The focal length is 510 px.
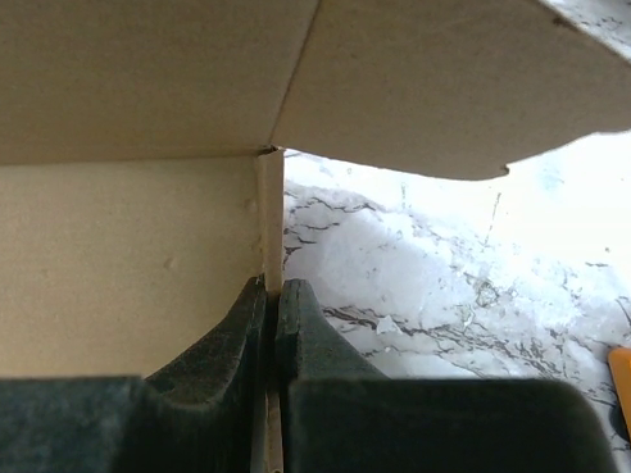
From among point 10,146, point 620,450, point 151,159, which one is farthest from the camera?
point 620,450

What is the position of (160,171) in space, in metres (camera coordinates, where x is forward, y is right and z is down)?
(0.176, -0.055, -0.023)

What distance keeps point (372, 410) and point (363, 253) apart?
0.19m

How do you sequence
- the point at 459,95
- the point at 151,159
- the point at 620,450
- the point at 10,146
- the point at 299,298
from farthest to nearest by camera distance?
1. the point at 620,450
2. the point at 151,159
3. the point at 10,146
4. the point at 299,298
5. the point at 459,95

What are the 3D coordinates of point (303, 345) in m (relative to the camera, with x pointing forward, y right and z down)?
(0.093, -0.002, 0.020)

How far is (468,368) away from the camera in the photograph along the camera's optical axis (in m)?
0.21

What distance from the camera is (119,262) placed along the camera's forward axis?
0.18 metres

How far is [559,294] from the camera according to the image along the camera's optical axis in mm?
207

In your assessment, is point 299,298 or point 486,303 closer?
point 299,298

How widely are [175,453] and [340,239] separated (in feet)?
0.60

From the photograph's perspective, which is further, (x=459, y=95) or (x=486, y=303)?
(x=486, y=303)

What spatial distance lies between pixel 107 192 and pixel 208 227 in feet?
0.13

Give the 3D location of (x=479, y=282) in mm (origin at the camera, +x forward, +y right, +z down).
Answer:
(213, 68, 19)

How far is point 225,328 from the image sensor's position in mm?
102

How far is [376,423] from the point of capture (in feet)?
0.11

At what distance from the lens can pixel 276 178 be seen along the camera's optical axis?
14.3cm

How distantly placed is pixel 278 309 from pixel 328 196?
116mm

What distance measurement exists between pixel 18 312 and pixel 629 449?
0.24m

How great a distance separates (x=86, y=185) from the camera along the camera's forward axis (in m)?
0.18

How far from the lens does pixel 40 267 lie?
0.18m

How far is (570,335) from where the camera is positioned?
0.20 meters

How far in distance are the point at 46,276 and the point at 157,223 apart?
0.153 ft

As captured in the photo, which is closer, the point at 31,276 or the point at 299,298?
the point at 299,298
